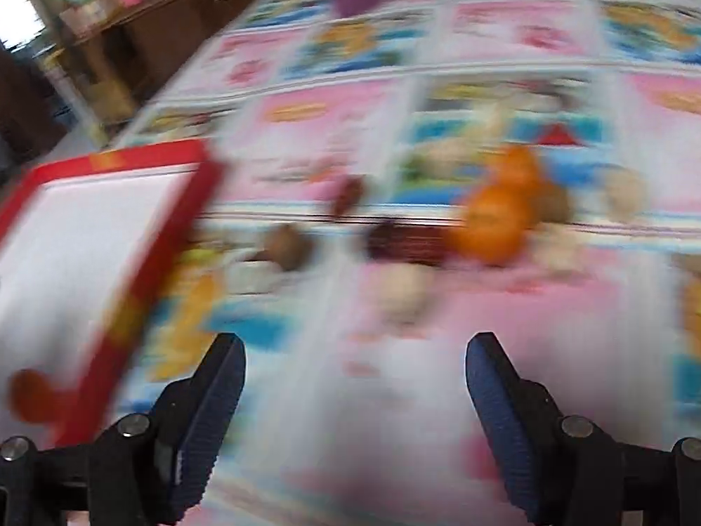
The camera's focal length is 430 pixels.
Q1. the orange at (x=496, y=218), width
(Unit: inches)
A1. That'd be about 1.1 in.

